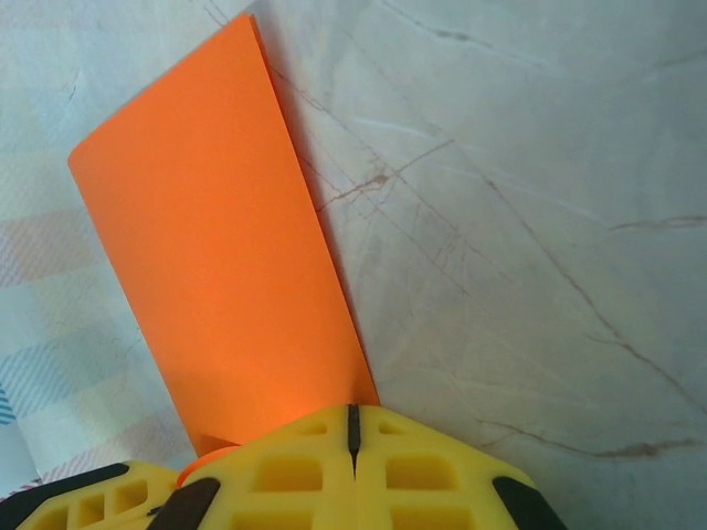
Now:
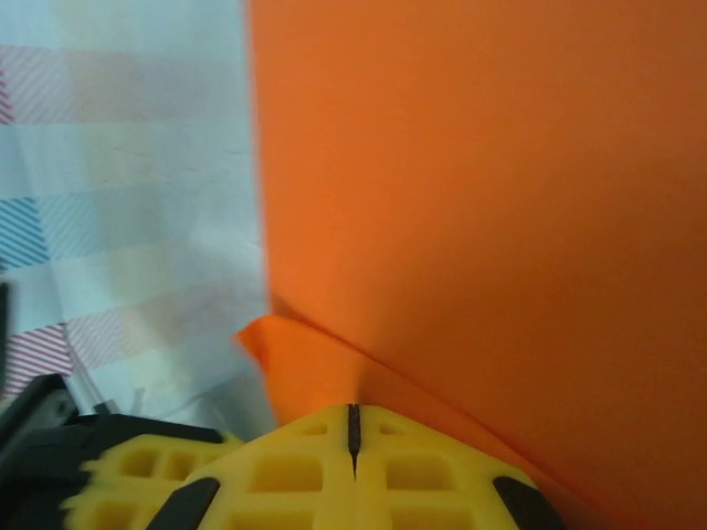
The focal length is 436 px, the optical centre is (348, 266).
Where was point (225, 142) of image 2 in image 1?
[133, 322]
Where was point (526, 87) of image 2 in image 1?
[255, 301]
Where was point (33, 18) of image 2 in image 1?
out of view
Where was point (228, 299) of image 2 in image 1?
[162, 431]
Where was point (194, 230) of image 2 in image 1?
[129, 382]
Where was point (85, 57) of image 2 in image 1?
[24, 257]
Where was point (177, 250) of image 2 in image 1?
[120, 398]
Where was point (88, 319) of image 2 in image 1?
[62, 470]
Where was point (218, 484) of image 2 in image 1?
on the gripper
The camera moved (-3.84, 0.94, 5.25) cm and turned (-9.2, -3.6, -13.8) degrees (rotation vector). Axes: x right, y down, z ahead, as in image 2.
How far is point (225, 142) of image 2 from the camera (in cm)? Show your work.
Match in image 1: (133, 322)
Lens distortion: small
With the camera's turn undone = (133, 322) rotated by (9.2, 3.6, 13.8) degrees = (167, 204)
Shift in y = 204 - 142 = 62 px
Pixels from centre = 204 - 266 = -62 px
Depth = (focal length × move down - pixels from centre × move ahead) / shift = (436 × 0.94 - (-62) × 5.25) / 62 = (409.84 - (-325.5)) / 62 = 735.34 / 62 = 11.9 cm
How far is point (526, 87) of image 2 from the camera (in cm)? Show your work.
Match in image 1: (255, 301)
Lens distortion: small
With the camera's turn undone = (255, 301) rotated by (9.2, 3.6, 13.8) degrees = (286, 212)
Shift in x = 286 - 526 = -240 px
Pixels from centre = 286 - 348 = -62 px
Depth = (focal length × move right - pixels from centre × move ahead) / shift = (436 × (-3.84) - (-62) × 5.25) / (-240) = (-1674.24 - (-325.5)) / (-240) = -1348.74 / (-240) = 5.6 cm
